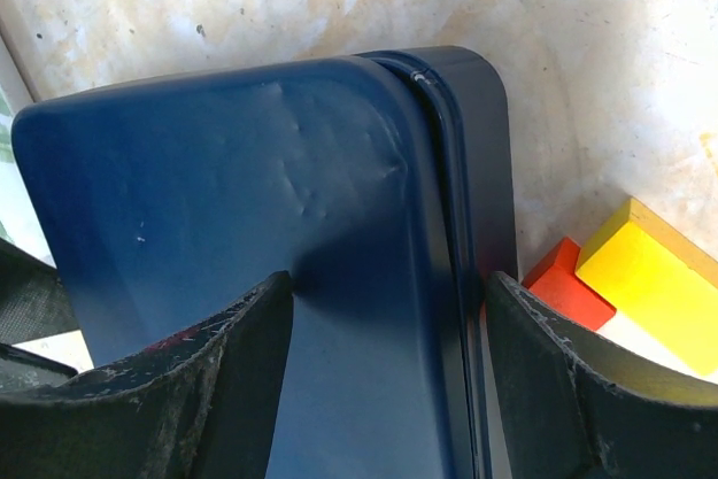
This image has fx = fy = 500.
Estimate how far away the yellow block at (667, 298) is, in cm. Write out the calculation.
Real size ~ 3.1 cm
Edge pixels: (643, 328), (704, 253)
Size in the image = sqrt((704 - 643)**2 + (328 - 253)**2) = 97 px
Distance = focal length * real size / size in the image = 500 * 3.1 / 97 = 16.0 cm
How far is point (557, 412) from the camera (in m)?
0.082
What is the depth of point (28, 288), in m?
0.233
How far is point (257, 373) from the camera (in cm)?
10.7
